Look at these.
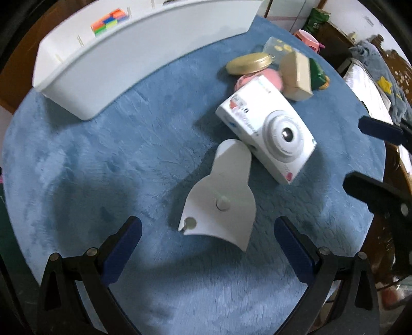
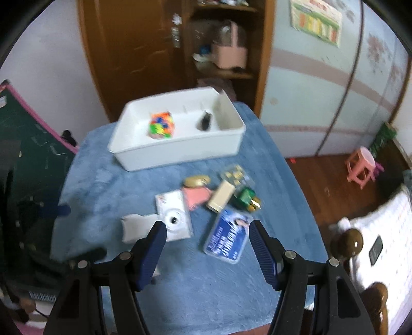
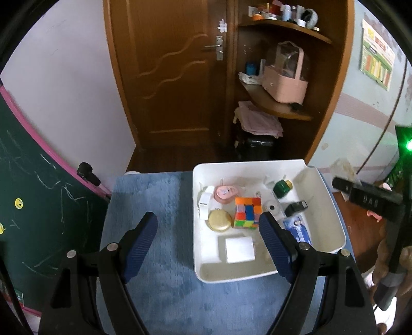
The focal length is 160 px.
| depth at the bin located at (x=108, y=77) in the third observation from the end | 10.5 centimeters |
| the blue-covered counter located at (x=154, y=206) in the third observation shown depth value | 36.5 centimeters |
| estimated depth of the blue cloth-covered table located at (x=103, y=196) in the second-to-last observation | 32.1 centimeters |
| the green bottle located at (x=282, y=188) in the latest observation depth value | 35.1 centimeters |
